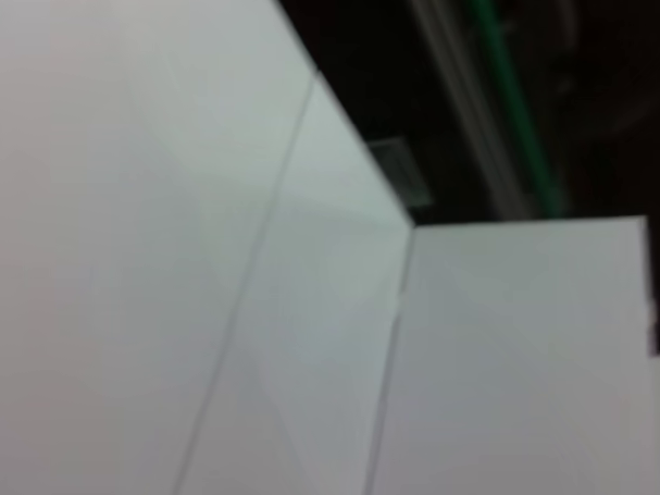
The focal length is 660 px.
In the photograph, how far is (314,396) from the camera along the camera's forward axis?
841 mm

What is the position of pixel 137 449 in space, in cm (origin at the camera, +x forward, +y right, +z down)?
(59.9, -17.3, 18.3)

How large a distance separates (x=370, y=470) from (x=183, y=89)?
23.01 inches

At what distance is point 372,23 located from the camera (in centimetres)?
226.5

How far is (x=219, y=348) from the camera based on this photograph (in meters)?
0.697

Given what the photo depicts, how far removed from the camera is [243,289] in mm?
736

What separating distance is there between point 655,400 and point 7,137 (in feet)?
2.677

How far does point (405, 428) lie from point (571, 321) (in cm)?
28.8

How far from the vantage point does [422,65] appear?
2.369 m

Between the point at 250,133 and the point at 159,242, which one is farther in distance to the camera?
the point at 250,133

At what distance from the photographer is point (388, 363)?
1014mm

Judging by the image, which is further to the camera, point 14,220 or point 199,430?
point 199,430

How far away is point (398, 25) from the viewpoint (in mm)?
2249

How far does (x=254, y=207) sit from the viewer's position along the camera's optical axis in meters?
0.765

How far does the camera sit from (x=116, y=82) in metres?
0.605

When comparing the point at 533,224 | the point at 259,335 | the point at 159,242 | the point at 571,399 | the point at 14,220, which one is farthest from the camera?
the point at 533,224

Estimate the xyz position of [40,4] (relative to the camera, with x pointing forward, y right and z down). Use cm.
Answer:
(54.3, -23.6, -19.8)

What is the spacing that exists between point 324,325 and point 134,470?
0.337m

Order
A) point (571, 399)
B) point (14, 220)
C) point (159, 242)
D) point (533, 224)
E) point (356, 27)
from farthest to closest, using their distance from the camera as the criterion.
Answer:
point (356, 27) > point (533, 224) > point (571, 399) > point (159, 242) > point (14, 220)

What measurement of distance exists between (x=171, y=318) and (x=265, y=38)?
0.370 m

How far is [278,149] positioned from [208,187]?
0.145m

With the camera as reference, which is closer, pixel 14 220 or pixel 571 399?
pixel 14 220

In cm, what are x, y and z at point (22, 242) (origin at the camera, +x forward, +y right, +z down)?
(51.5, -23.9, -0.4)
